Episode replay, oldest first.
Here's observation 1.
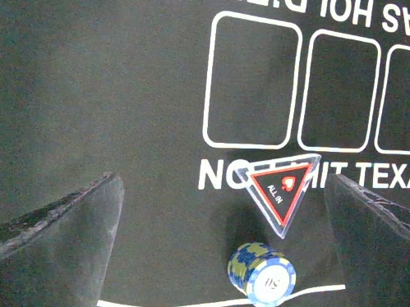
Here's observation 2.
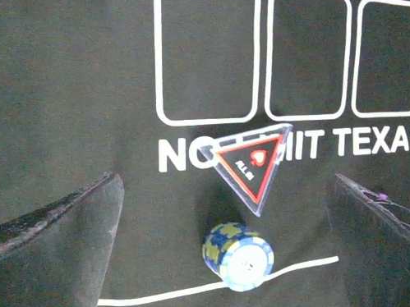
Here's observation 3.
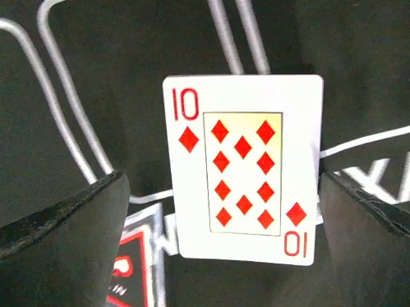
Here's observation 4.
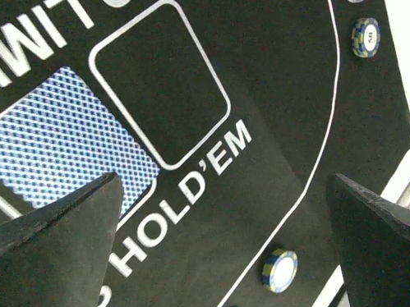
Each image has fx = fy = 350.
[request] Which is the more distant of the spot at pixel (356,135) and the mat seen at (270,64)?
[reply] The spot at pixel (356,135)
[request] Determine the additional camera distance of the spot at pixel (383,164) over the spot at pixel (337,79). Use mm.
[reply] Approximately 97 mm
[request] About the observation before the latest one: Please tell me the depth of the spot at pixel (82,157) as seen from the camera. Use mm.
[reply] Approximately 163 mm
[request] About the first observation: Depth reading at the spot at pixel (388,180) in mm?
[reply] Approximately 310 mm
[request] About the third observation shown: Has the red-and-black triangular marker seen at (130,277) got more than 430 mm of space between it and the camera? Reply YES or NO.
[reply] NO
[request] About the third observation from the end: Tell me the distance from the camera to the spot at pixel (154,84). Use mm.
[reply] Approximately 225 mm
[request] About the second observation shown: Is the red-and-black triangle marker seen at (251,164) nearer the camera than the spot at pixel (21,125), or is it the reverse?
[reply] The spot at pixel (21,125)
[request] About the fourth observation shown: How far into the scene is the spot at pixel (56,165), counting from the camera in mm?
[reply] Approximately 194 mm
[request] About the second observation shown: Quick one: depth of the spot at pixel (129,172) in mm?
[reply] Approximately 233 mm
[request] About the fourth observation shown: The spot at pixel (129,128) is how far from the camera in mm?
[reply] Approximately 216 mm
